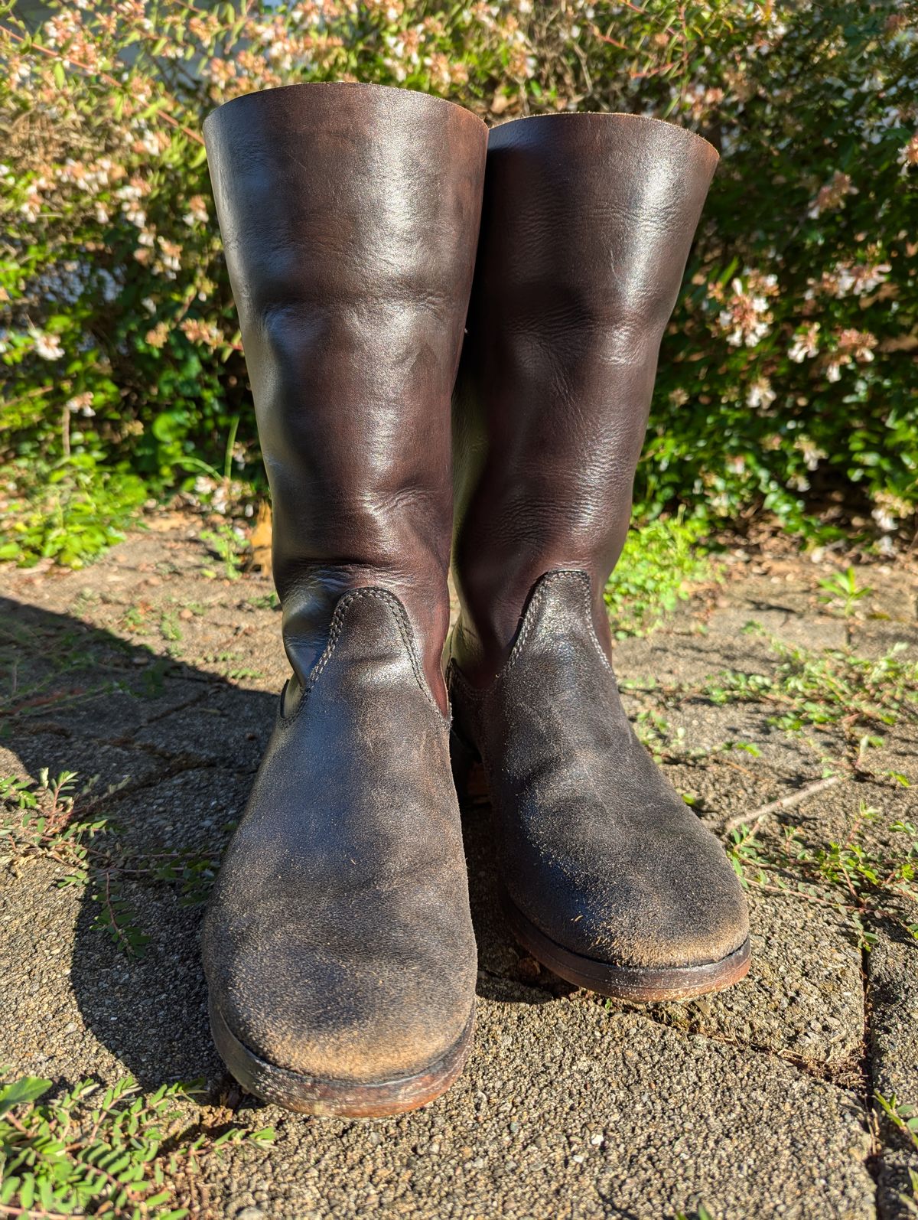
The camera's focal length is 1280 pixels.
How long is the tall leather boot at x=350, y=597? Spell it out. forty-five centimetres
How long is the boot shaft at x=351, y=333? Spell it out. twenty-eight centimetres
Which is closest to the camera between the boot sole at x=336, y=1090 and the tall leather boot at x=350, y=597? the boot sole
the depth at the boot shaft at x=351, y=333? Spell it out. fifty-seven centimetres
